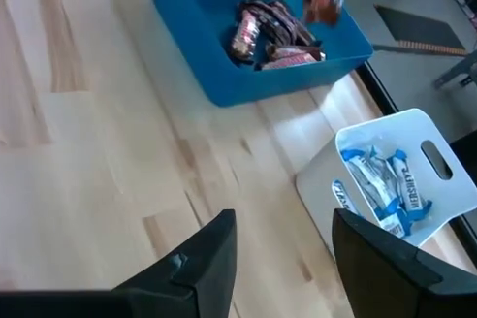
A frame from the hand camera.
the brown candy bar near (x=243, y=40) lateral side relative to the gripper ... left
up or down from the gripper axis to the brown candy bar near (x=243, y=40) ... up
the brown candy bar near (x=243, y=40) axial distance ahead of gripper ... 0.322 m
